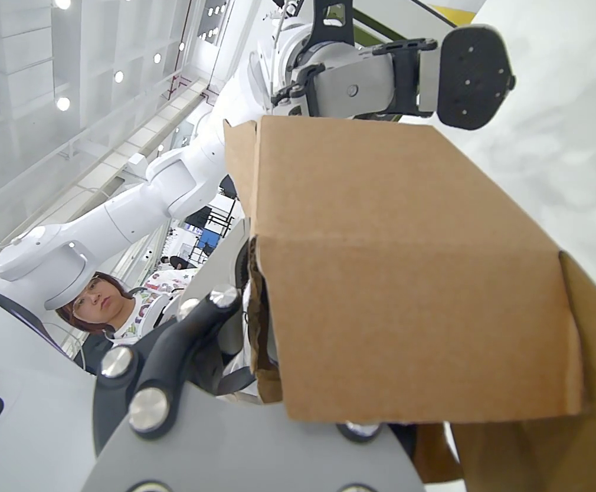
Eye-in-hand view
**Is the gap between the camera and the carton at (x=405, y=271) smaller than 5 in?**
Yes

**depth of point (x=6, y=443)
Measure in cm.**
27.4 cm

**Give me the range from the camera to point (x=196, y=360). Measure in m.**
0.073 m

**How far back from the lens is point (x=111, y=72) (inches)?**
160.4 in

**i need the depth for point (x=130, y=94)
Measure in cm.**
469.7 cm

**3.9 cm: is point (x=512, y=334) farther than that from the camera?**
Yes

